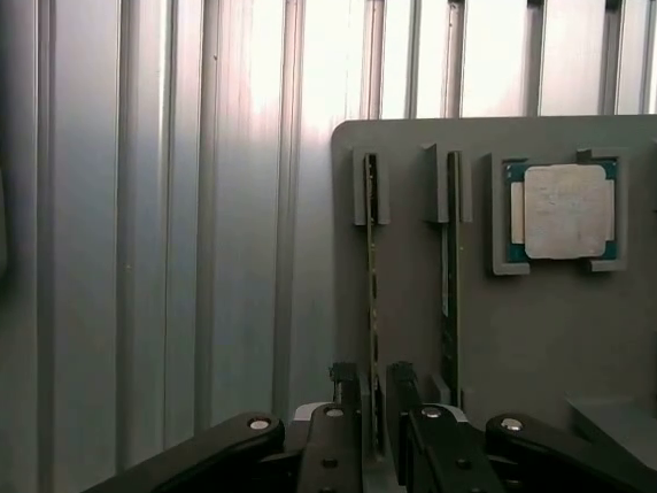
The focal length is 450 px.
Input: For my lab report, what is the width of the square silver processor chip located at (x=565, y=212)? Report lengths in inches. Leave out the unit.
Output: 1.7
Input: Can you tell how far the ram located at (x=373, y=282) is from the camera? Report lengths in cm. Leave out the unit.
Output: 20.8
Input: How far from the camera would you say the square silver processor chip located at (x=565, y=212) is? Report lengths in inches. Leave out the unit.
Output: 8.1
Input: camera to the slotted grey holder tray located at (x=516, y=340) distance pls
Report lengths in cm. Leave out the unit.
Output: 22.3
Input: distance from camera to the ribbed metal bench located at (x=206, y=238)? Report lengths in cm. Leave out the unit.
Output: 22.6
